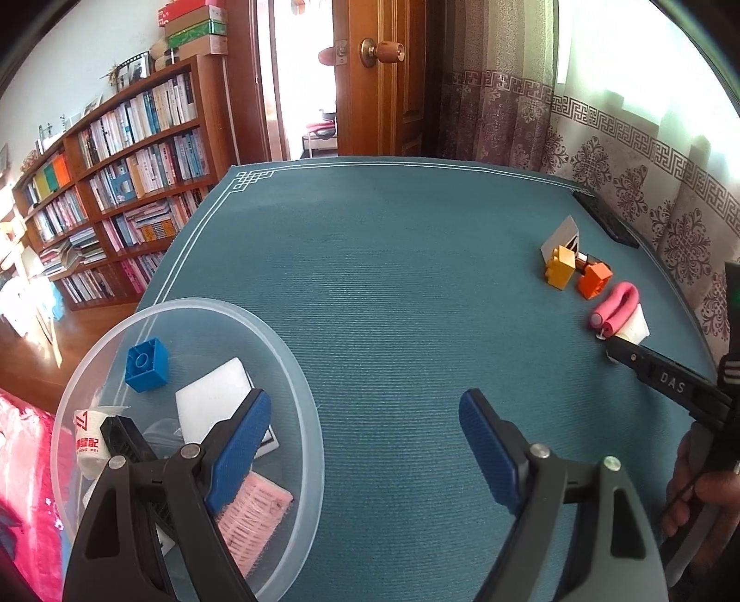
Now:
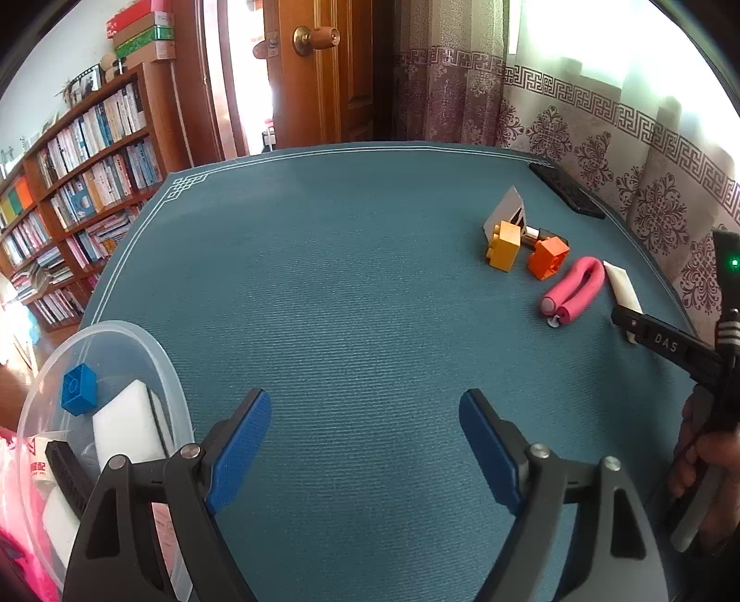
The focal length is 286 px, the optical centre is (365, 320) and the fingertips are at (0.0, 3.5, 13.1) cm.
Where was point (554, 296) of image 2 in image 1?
[601, 313]
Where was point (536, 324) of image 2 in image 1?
[584, 337]
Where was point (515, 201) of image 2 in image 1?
[571, 229]
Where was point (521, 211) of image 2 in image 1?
[576, 239]
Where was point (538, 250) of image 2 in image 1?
[587, 273]
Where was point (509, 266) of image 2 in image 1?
[564, 285]
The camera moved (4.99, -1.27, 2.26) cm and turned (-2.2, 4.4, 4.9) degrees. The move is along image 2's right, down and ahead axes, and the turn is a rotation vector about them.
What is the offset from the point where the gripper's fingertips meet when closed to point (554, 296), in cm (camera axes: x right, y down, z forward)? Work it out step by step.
Same point in image 1: (601, 313)
Lens distortion: too large to triangulate
Depth by eye ≈ 18.8 cm
Right of the camera ≈ 14.9 cm
Down from the camera ≈ -1.9 cm
Offset = (right, down, depth) − fingertips = (14.9, -1.9, 18.8) − (0.0, 3.5, 13.1) = (14.9, -5.4, 5.7) cm
Between the fingers? no
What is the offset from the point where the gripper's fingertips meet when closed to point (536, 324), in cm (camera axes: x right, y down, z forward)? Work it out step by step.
Same point in image 1: (584, 337)
Lens distortion: too large to triangulate
Depth by eye ≈ 19.4 cm
Right of the camera ≈ 13.4 cm
Down from the camera ≈ 0.4 cm
Offset = (right, down, depth) − fingertips = (13.4, 0.4, 19.4) − (0.0, 3.5, 13.1) = (13.4, -3.1, 6.3) cm
Between the fingers? no
